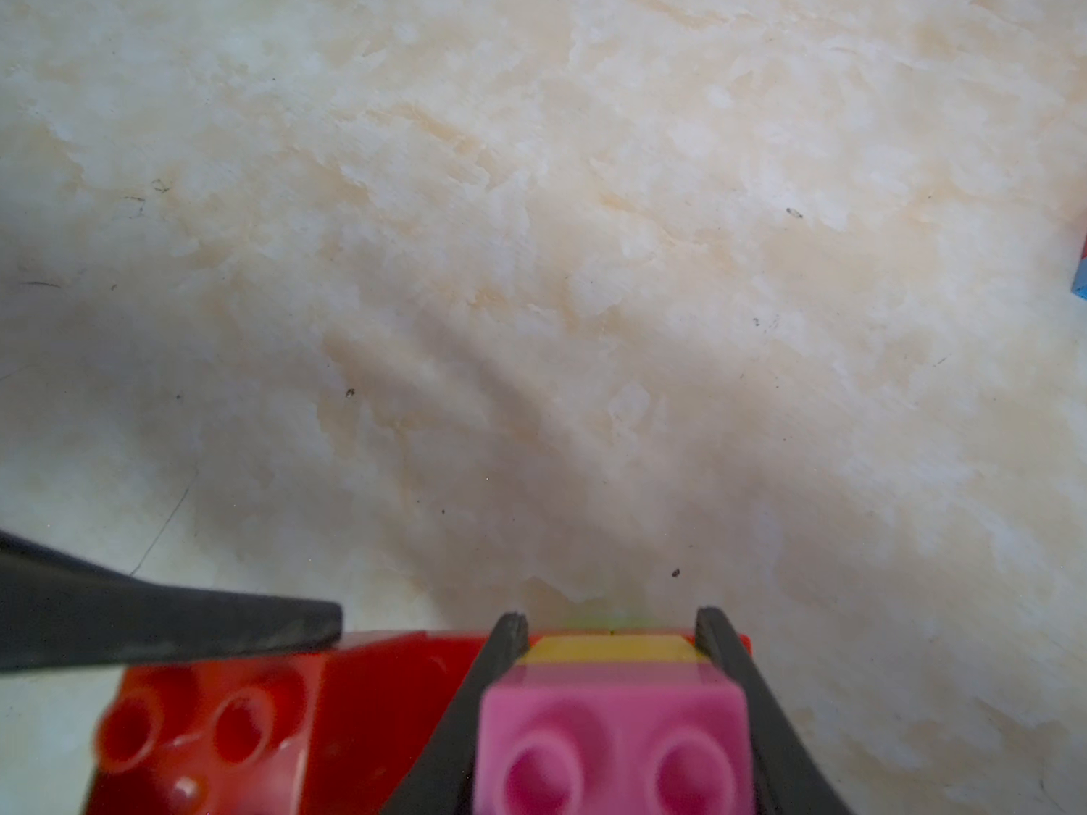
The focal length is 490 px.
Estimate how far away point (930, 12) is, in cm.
28.5
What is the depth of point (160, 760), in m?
0.07
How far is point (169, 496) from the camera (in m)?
0.18
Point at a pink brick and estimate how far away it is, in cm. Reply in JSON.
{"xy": [614, 744], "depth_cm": 5.5}
